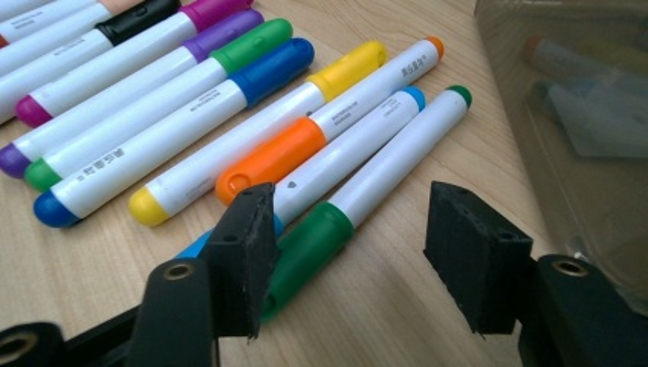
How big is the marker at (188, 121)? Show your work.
Real span ~ 13.3 cm
Edge pixels: (41, 220), (307, 43)
Span in the image = sqrt((307 - 41)**2 + (220 - 43)**2) = 320 px
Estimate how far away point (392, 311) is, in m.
0.114
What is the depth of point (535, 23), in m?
0.199
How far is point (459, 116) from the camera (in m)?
0.153
